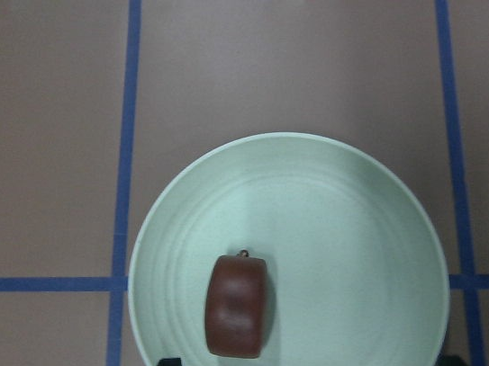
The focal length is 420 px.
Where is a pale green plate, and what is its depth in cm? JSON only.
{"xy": [347, 242], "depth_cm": 29.2}
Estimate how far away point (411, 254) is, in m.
0.274
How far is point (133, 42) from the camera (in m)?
0.329
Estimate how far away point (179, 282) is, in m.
0.288
